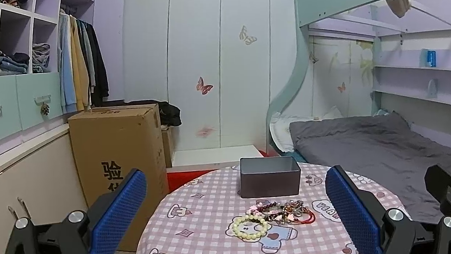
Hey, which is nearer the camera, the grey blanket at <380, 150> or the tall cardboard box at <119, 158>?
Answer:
tall cardboard box
